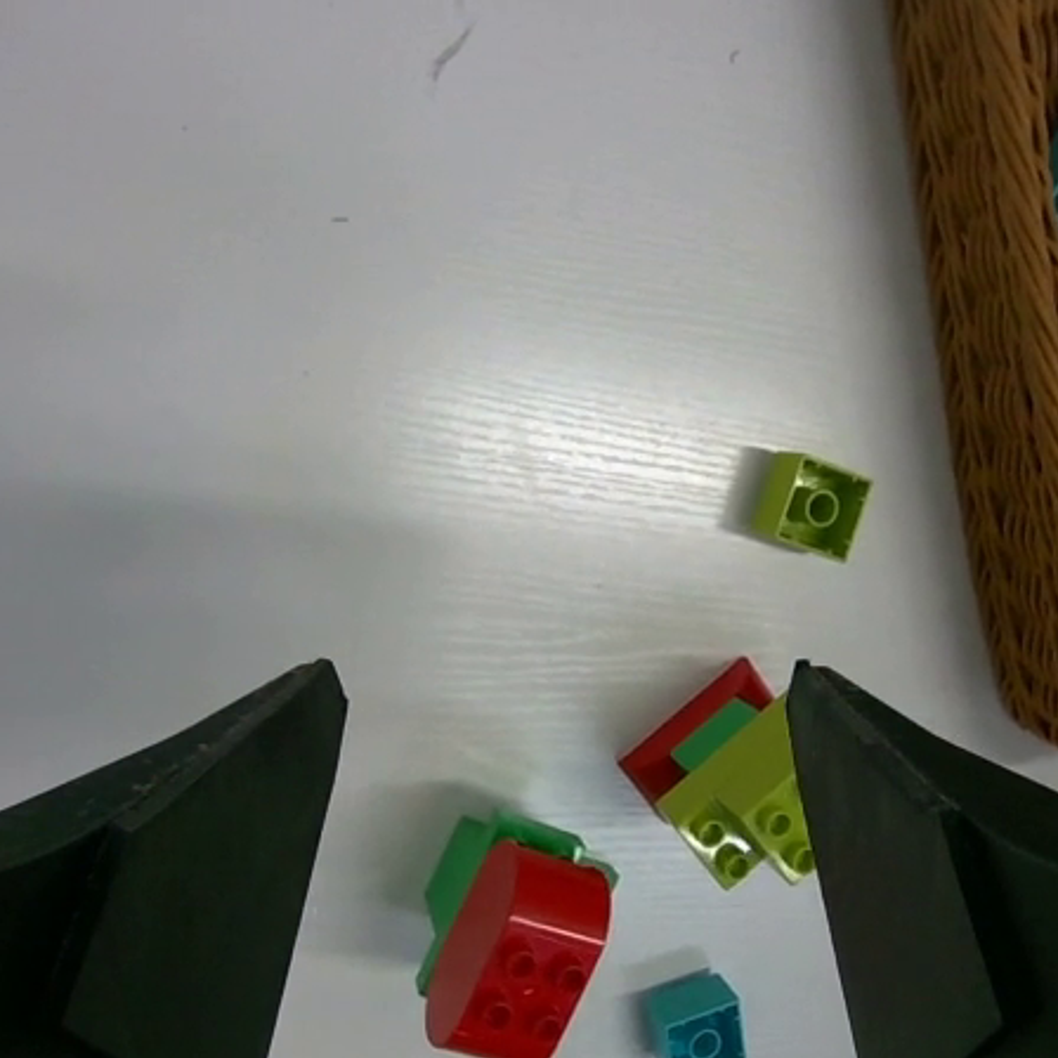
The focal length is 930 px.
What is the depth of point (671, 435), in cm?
32.7
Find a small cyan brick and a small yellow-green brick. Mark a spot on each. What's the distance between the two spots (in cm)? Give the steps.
Small cyan brick: pixel (693, 1030), depth ≈ 34.9 cm
Small yellow-green brick: pixel (813, 504), depth ≈ 33.6 cm
Offset across the image ≈ 20.3 cm
Depth offset = 34.9 - 33.6 = 1.3 cm
Distance = √(offset across the image² + depth offset²) = √(20.3² + 1.3²) = 20.3 cm
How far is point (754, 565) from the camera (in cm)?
34.6
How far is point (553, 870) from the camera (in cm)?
26.9
